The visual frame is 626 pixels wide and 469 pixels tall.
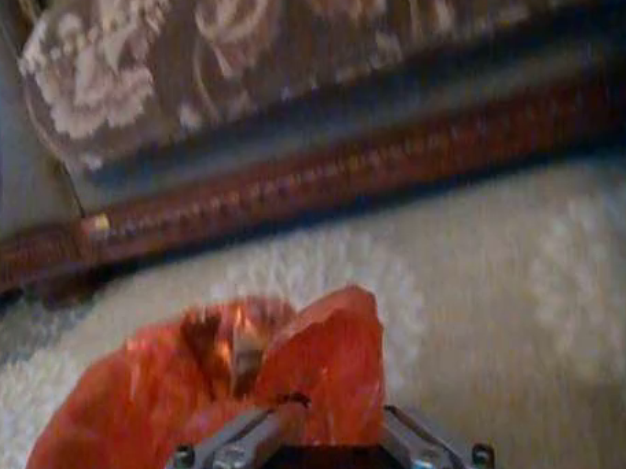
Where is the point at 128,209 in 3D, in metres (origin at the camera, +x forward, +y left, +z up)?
(0.867, 0.366, 0.037)

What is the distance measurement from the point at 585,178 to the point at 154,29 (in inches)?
30.39

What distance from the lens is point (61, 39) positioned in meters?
0.687

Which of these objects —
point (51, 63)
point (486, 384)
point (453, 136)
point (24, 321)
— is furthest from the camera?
point (24, 321)

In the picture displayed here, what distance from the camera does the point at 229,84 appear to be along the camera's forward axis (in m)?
0.682

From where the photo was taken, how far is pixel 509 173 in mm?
910

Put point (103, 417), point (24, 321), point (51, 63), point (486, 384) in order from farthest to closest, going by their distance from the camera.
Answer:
point (24, 321), point (51, 63), point (486, 384), point (103, 417)

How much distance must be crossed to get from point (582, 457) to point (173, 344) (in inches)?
17.86

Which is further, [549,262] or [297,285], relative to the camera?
[297,285]

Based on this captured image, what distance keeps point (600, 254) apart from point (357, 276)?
38.1 cm

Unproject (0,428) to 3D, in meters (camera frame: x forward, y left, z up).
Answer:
(0.773, 0.566, -0.264)

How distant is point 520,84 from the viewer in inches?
30.28

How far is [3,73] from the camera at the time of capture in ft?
2.502

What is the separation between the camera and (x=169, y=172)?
841mm

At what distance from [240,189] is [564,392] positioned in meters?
0.571

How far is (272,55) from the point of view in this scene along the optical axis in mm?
665

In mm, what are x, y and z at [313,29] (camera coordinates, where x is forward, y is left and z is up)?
(651, 0, 222)

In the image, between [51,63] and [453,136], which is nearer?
[51,63]

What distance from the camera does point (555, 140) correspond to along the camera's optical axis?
0.787m

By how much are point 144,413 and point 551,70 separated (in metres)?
0.737

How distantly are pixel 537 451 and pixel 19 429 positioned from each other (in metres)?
0.816

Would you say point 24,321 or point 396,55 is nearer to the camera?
point 396,55

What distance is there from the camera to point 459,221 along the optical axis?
0.848 metres
